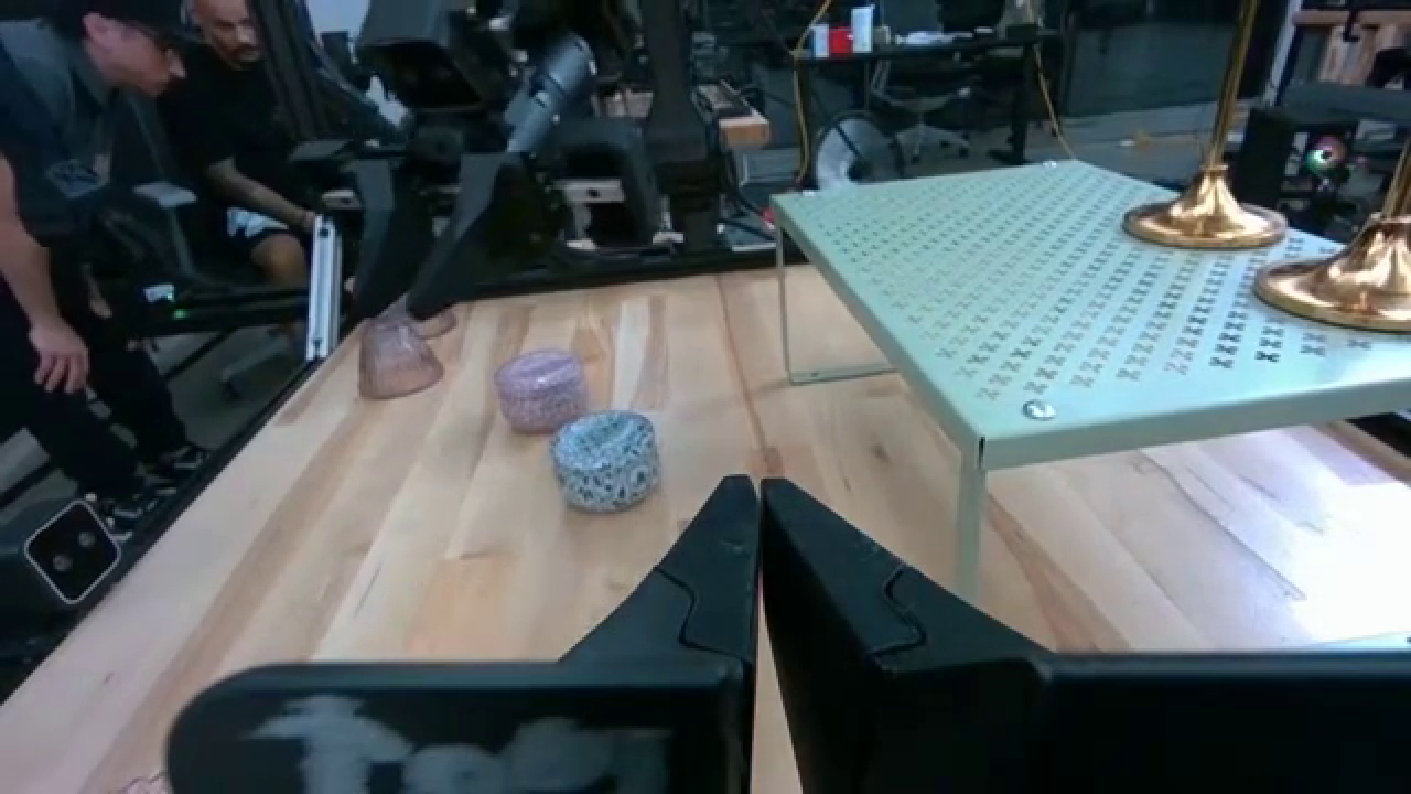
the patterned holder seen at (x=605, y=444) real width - 2.2 in
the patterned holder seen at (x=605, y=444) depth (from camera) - 15.7 in
